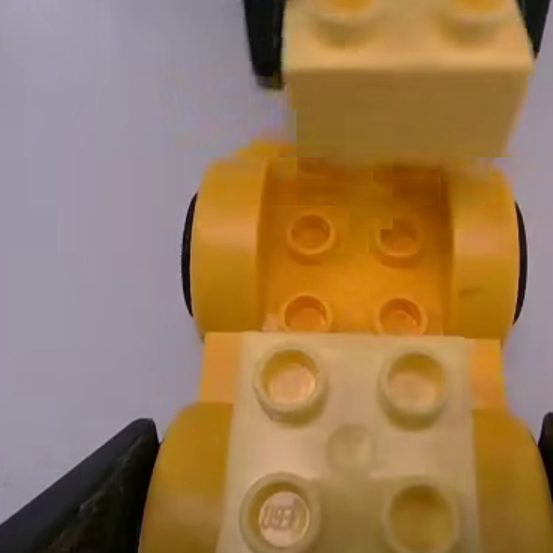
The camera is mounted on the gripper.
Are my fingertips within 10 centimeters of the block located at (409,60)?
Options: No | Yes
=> Yes
